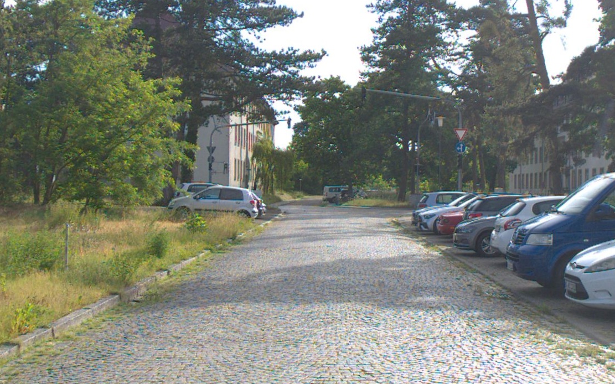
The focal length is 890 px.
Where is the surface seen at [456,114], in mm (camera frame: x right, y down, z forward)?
(12072, -5958, 71872)

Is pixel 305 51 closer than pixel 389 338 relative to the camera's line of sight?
No

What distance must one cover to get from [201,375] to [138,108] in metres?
29.0

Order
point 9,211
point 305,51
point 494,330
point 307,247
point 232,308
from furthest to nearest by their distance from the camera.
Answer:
1. point 305,51
2. point 9,211
3. point 307,247
4. point 232,308
5. point 494,330

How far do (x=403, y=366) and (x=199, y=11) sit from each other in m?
46.8

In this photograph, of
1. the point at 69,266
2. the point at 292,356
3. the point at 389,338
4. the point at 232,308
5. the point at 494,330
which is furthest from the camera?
the point at 69,266

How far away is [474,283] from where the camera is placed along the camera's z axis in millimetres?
15706

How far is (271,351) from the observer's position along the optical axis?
27.6 ft

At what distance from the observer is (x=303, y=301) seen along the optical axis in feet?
39.9

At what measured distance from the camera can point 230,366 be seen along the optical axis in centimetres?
779

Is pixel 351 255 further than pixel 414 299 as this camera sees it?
Yes

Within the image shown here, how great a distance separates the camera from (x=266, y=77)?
58.1 meters

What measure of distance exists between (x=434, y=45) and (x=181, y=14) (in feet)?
96.8

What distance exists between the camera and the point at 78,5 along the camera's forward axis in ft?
115

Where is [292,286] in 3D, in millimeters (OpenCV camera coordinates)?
(-239, 1420, 14065)

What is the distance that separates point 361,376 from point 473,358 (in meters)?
1.51

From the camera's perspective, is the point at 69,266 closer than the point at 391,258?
Yes

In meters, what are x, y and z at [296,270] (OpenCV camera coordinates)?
(-0.20, 1.41, 16.75)

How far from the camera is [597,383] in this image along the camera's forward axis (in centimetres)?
746

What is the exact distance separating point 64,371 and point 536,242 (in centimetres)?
866

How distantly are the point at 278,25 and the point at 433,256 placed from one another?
130 ft

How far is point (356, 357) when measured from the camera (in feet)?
26.6

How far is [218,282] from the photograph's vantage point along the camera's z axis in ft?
49.4
